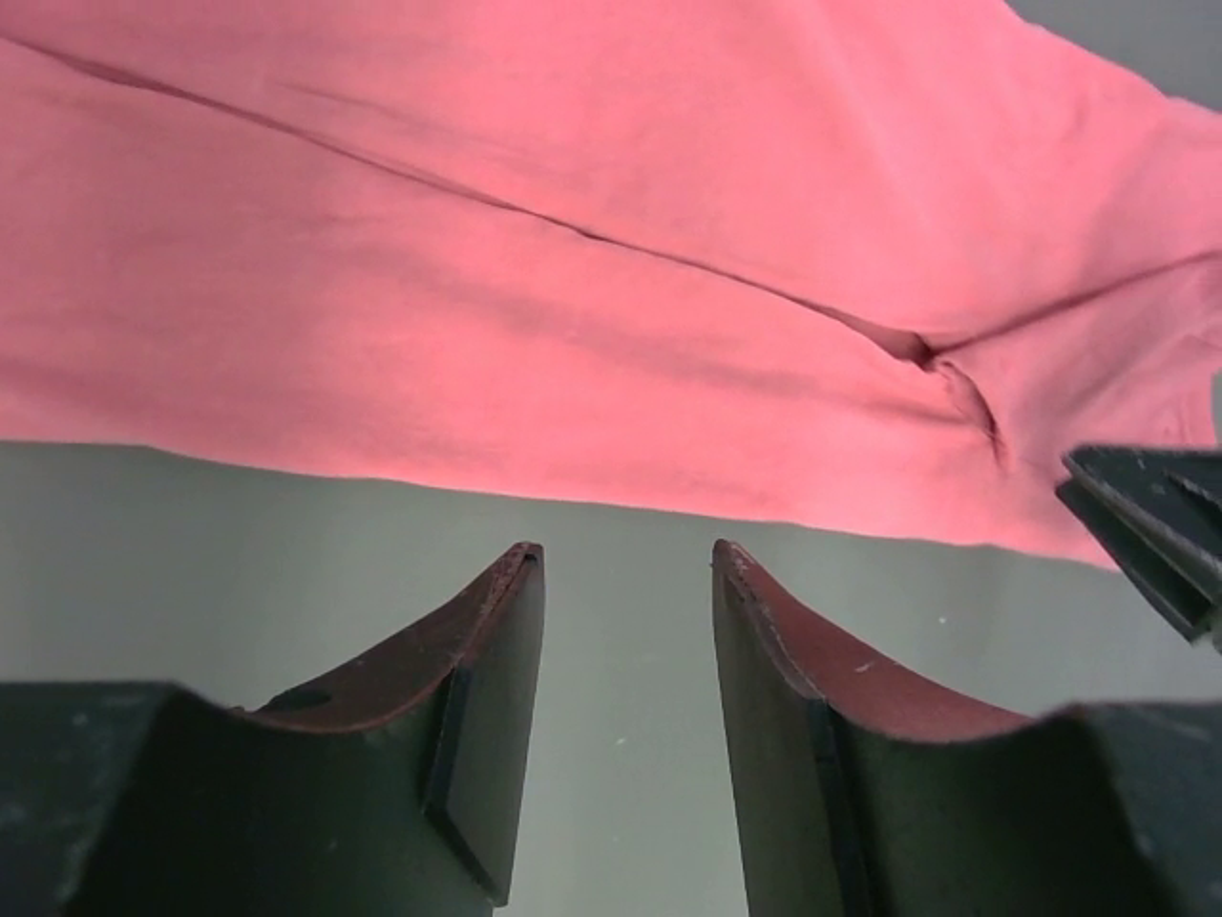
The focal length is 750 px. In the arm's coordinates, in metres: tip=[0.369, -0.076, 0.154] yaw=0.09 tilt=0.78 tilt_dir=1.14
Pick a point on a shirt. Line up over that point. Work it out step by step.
Shirt: at (575, 289)
Where the gripper would land: (464, 442)
Offset right in the picture ≈ 0.044 m
Offset up in the picture ≈ 0.053 m
Picture right, in the arm's axes = (cos(yaw), sin(yaw)) = (cos(0.09), sin(0.09)) = (0.996, 0.090)
Picture up, in the arm's axes = (-sin(yaw), cos(yaw)) = (-0.090, 0.996)
Move = offset right · picture right + offset up · picture up = 0.044 · (0.996, 0.090) + 0.053 · (-0.090, 0.996) = (0.039, 0.057) m
New position = tip + move = (0.369, -0.076) + (0.039, 0.057) = (0.408, -0.019) m
Length of the move = √(0.039² + 0.057²) = 0.069 m
Lined up before the move (within 0.02 m)? 0.069 ≥ 0.02, so no
